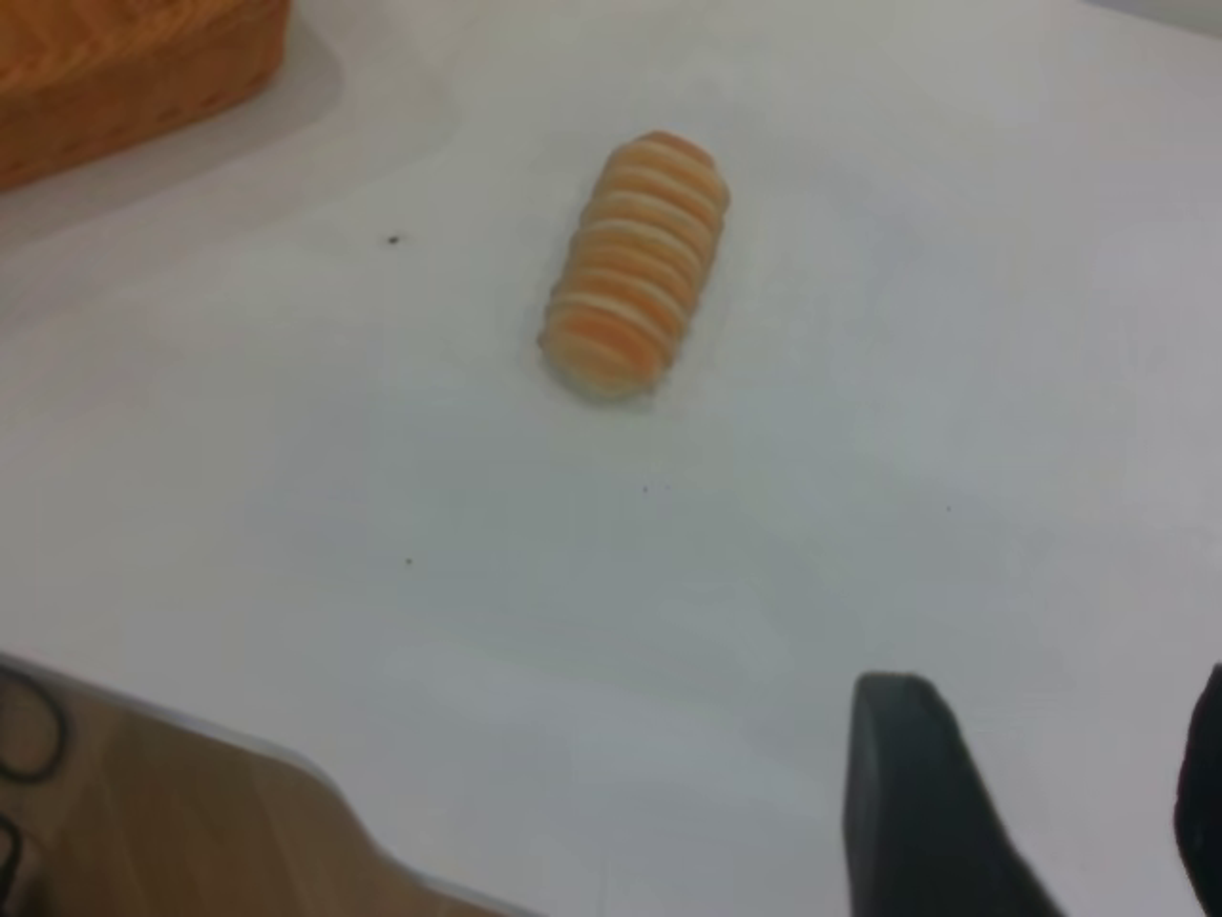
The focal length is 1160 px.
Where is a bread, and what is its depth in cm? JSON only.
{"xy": [634, 268], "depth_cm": 50.1}
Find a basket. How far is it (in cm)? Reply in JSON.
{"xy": [115, 79], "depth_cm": 50.7}
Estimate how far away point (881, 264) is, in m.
0.571
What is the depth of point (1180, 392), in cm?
54.4
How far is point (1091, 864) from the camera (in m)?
0.424
